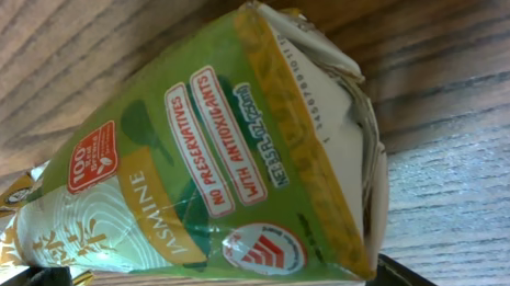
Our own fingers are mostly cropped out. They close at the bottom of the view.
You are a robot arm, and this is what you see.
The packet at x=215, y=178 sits 4.2 centimeters from the gripper's fingertips.
